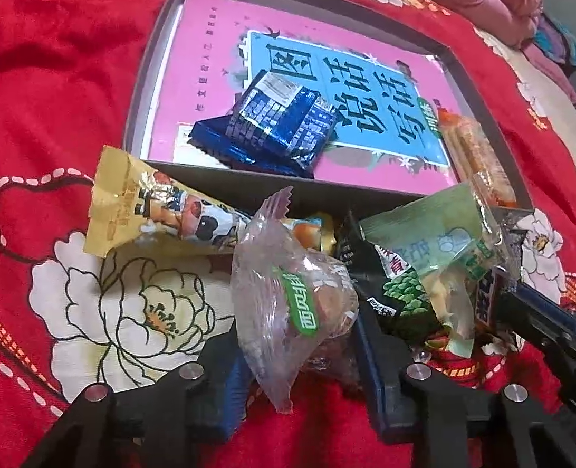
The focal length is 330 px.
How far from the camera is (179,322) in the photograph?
12.4 centimetres

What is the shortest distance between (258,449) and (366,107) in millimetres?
233

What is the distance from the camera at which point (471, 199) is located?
0.507 feet

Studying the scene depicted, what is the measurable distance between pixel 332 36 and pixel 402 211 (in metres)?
0.20

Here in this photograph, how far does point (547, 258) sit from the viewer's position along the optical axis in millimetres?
233

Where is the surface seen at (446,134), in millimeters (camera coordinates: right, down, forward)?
(138, -87, 252)

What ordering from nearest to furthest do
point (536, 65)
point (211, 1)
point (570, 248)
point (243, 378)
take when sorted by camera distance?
point (243, 378), point (211, 1), point (570, 248), point (536, 65)

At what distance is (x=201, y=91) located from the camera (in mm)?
183

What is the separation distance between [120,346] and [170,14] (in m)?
0.21

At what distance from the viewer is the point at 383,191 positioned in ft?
0.52

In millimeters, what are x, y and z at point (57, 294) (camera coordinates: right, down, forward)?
(-89, 23, 101)

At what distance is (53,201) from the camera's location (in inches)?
4.56

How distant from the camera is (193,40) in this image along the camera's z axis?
0.652 feet

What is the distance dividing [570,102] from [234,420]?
1741 mm

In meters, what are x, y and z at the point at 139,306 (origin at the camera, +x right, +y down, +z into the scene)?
(-0.061, 0.030, 0.122)

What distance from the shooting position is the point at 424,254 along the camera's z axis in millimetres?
157

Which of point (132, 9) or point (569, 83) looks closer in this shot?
point (132, 9)

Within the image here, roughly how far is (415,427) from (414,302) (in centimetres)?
7.2

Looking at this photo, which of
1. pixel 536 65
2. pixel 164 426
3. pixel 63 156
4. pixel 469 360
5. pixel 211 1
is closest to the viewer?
pixel 164 426

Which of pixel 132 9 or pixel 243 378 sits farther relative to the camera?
pixel 132 9

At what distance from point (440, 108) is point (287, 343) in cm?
29.0

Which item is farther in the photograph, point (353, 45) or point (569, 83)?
point (569, 83)

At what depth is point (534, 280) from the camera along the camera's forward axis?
224 millimetres
